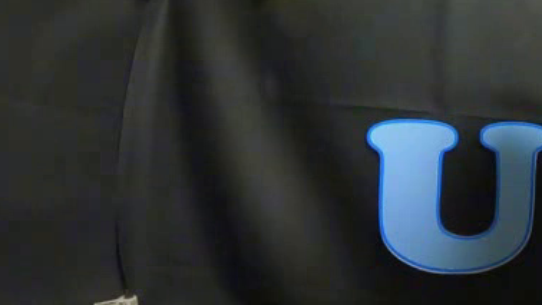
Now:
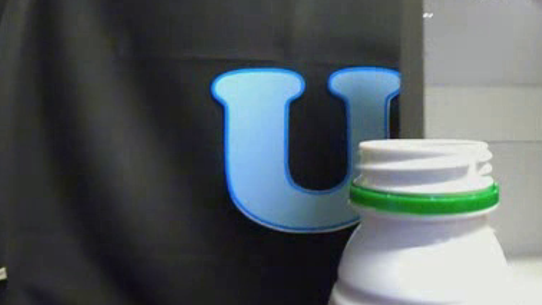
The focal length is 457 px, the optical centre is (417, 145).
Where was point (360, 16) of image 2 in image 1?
[510, 70]
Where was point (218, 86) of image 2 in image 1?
[373, 135]
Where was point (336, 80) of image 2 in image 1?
[487, 133]
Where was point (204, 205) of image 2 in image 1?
[353, 245]
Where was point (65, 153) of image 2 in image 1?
[205, 188]
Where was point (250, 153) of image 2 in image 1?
[403, 200]
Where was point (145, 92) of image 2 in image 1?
[296, 134]
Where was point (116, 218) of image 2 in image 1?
[260, 253]
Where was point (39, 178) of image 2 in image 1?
[175, 210]
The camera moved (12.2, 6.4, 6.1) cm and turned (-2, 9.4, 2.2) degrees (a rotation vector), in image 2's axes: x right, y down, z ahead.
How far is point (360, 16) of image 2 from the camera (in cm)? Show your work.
Same point in image 1: (510, 70)
Lens distortion: too large to triangulate
Depth ≈ 71.6 cm
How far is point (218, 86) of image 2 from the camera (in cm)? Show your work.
Same point in image 1: (373, 135)
Lens distortion: too large to triangulate
Depth ≈ 68.2 cm
